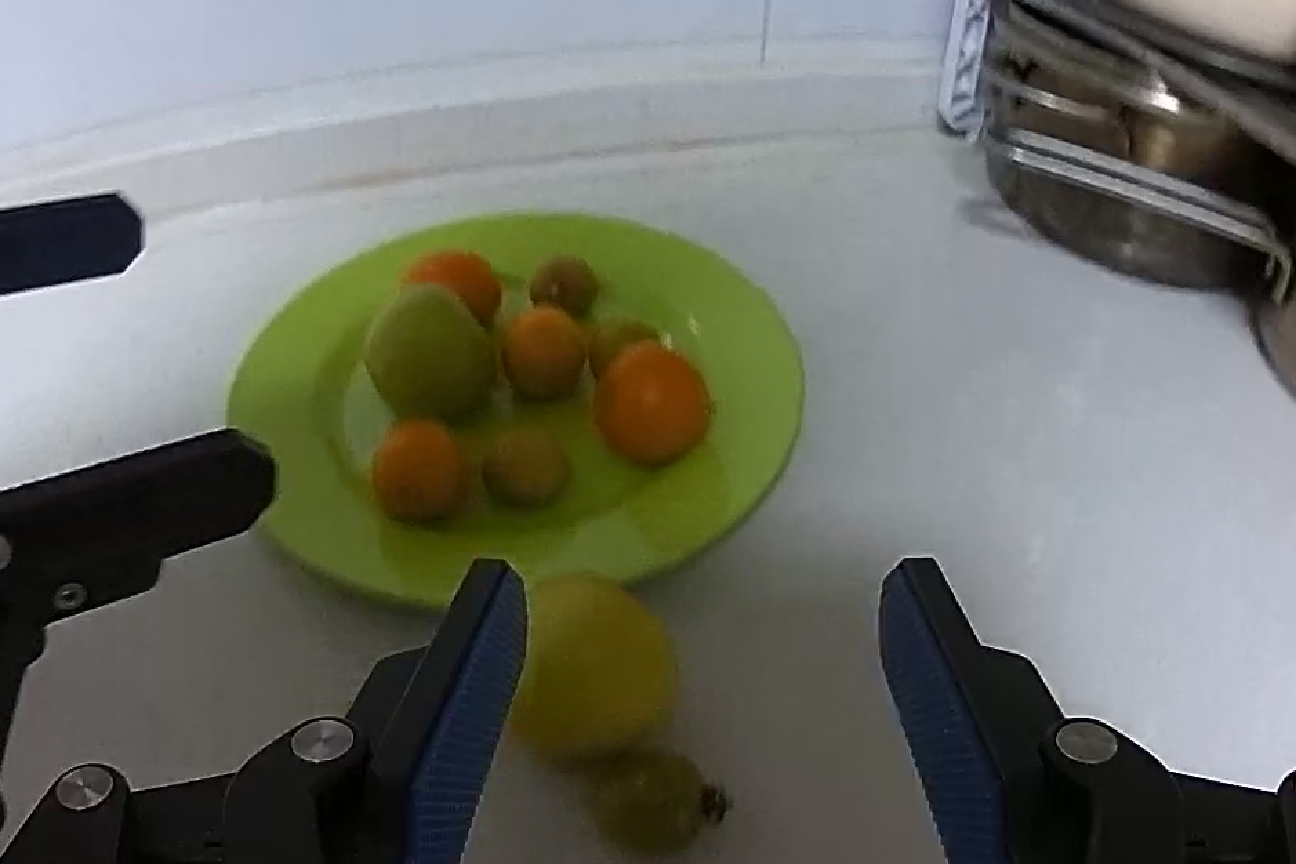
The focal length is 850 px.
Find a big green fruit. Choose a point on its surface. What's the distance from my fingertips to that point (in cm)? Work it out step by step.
Where the fingertips would meet: at (711, 580), depth ≈ 12.9 cm
Big green fruit: at (432, 360), depth ≈ 28.5 cm
Ahead = object depth − fingertip depth = 28.5 − 12.9 = 15.6 cm
Right of the fingertips ≈ -9.5 cm
Down from the fingertips ≈ -3.2 cm
Distance = √(ahead² + right² + down²) = √(15.6² + (-9.5)² + (-3.2)²) = 18.5 cm
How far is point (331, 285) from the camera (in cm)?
35.2
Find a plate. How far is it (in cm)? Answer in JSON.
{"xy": [624, 522], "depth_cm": 26.5}
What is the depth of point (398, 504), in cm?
25.7
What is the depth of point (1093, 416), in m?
0.333
